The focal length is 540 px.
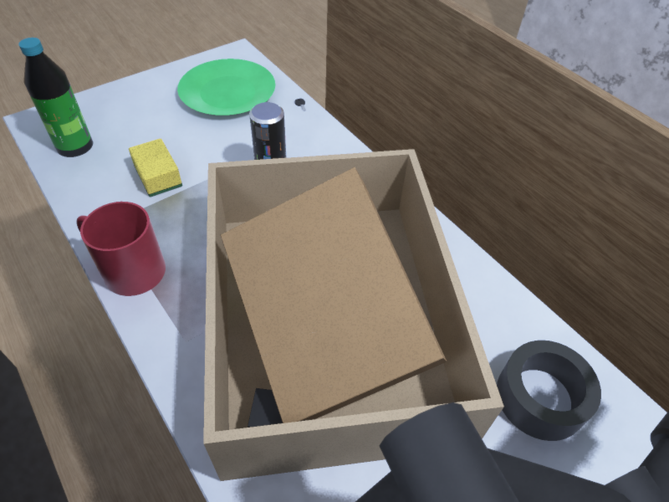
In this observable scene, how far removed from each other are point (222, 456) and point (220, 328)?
153mm

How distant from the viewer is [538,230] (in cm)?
104.6

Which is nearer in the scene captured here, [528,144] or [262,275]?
[262,275]

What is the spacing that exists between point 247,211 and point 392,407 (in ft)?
1.210

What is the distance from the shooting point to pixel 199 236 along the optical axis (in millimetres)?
832

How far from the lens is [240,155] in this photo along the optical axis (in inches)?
37.54

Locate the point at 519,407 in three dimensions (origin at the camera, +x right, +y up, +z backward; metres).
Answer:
(0.217, -0.184, -0.629)

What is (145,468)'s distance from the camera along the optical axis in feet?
4.289

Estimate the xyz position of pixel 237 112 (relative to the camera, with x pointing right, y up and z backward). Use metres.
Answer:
(-0.182, 0.258, -1.001)

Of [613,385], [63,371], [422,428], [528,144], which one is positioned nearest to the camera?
[422,428]

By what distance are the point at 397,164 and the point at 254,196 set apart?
0.219 meters

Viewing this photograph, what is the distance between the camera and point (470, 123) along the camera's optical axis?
1.069 meters

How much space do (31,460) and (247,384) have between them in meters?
0.757

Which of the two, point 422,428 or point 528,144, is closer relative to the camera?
point 422,428

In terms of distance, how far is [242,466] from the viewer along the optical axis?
57.7cm

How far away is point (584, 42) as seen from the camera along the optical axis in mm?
2162

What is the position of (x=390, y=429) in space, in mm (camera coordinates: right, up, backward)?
(57, -183, -551)

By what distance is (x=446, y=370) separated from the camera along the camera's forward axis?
27.23 inches

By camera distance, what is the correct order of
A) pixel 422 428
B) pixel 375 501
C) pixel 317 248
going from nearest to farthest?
pixel 422 428
pixel 375 501
pixel 317 248

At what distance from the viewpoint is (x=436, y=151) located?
119.5cm

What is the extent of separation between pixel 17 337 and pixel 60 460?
408 mm

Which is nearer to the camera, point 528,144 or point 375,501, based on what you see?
point 375,501

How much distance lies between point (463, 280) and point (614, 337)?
16.28 inches
